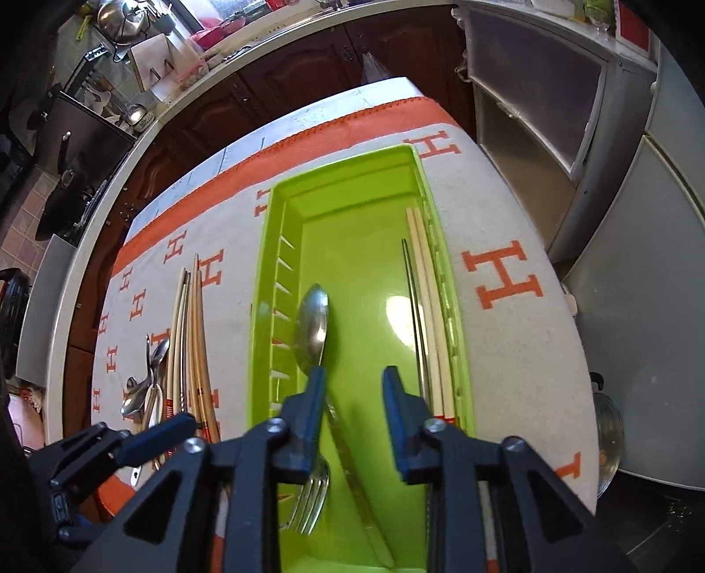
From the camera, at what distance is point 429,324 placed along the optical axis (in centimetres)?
16.0

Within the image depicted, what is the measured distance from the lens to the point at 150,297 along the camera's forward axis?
0.299m

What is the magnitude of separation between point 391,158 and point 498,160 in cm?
86.7

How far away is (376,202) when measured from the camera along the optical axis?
21.5 centimetres

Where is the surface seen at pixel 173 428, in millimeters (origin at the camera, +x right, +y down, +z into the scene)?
(-102, 71, 116)

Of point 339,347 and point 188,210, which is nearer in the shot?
point 339,347

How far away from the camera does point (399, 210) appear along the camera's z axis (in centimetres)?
20.5

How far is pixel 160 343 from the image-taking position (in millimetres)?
254

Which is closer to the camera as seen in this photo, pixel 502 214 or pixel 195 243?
pixel 502 214

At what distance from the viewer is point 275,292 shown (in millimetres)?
181

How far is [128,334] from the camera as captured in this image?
11.67 inches

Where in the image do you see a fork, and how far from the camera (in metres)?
(312,503), 0.135 metres

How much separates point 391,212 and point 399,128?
0.420 feet

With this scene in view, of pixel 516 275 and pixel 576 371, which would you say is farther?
pixel 516 275

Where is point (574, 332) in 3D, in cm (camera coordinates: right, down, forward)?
(14.6, 1.9, 13.3)

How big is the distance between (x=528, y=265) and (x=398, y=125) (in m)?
0.211

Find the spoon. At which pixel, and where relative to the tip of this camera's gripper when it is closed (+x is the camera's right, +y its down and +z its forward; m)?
[314,326], offset (-0.027, -0.022, 0.046)

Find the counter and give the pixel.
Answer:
(150, 135)

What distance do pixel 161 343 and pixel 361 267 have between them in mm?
242

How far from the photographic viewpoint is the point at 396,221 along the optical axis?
0.665 feet
